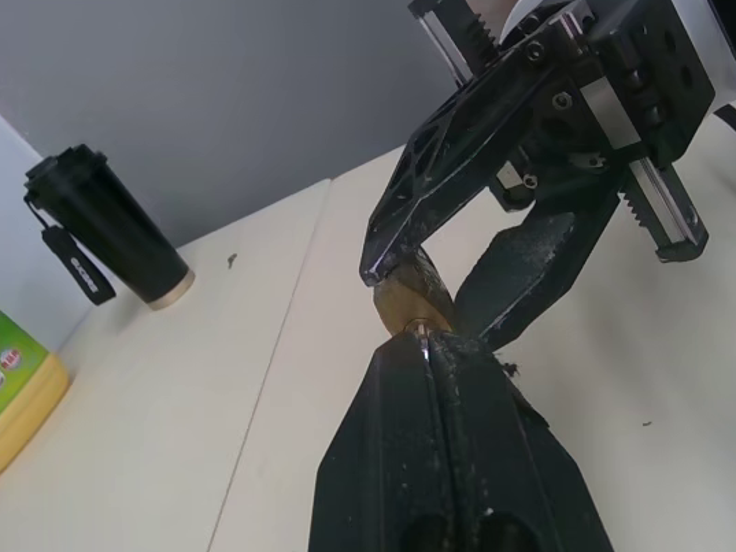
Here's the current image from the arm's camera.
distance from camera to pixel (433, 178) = 12 cm.
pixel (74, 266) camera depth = 54 cm.
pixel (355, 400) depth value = 8 cm.
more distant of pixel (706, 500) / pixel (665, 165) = Pixel (706, 500).
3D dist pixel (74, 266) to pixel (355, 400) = 55 cm.
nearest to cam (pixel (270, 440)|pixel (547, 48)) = Pixel (547, 48).
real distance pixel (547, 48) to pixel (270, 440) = 28 cm.
